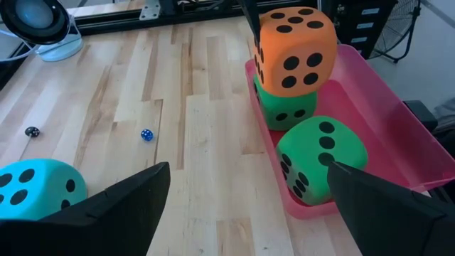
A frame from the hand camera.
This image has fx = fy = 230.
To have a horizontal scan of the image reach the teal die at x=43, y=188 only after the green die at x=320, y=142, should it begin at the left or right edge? right
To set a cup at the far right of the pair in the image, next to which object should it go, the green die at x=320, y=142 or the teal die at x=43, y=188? the green die
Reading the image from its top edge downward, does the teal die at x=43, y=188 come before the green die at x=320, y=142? no
